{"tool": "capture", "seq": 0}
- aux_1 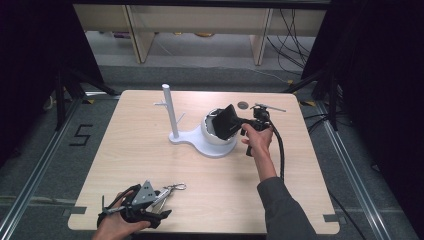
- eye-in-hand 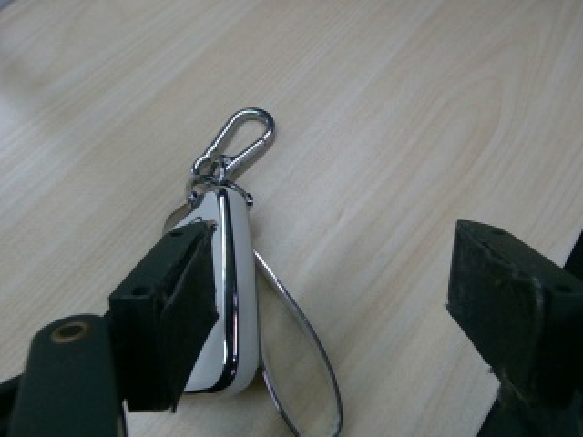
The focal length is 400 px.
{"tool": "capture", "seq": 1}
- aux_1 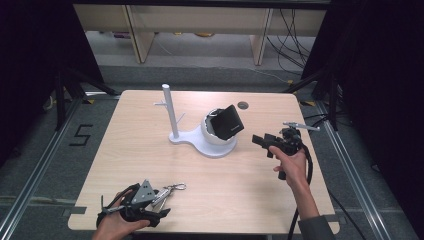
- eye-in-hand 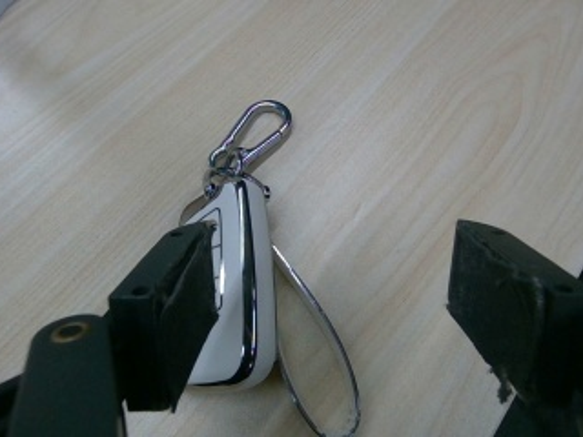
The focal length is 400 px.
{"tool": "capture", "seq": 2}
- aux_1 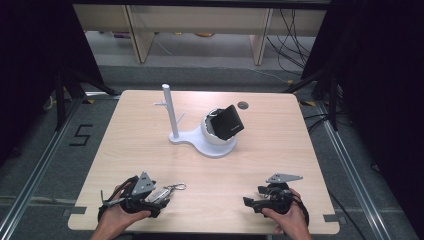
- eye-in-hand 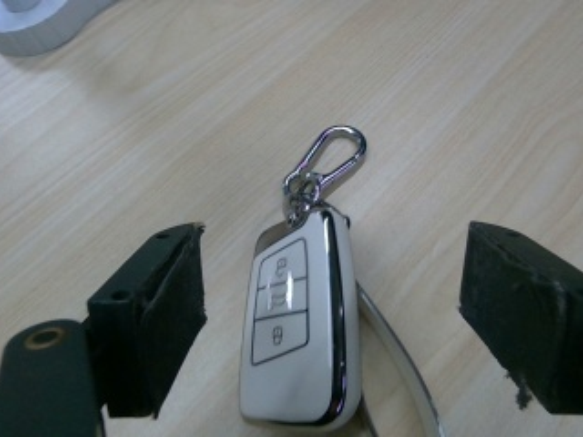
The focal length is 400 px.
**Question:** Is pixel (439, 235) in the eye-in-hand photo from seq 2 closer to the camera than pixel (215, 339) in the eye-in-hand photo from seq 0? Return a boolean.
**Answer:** False

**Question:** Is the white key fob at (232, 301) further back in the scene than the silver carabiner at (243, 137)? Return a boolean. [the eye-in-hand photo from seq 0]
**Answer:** False

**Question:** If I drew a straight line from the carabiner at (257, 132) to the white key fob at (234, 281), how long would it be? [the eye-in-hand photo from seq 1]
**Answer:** Around 8.2 cm

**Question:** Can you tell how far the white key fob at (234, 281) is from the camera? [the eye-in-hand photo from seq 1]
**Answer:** Around 12.1 cm

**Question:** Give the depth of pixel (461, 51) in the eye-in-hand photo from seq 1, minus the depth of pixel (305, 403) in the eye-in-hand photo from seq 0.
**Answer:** 5.8 cm

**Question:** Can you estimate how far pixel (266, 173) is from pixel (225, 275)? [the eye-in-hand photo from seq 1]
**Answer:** Around 6.0 cm

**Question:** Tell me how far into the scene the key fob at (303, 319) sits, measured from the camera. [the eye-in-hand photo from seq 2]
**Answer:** Around 12.0 cm

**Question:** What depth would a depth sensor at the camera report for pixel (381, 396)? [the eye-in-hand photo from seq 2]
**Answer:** Around 13.1 cm

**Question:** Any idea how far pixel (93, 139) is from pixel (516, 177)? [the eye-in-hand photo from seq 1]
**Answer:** Around 18.6 cm

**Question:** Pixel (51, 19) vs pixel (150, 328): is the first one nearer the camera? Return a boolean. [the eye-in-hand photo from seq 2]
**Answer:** False

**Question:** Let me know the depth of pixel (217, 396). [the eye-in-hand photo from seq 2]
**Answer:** Around 13.6 cm

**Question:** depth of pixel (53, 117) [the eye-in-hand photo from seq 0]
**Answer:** Around 19.2 cm

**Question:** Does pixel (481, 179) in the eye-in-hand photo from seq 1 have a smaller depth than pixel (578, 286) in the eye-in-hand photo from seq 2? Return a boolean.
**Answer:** False

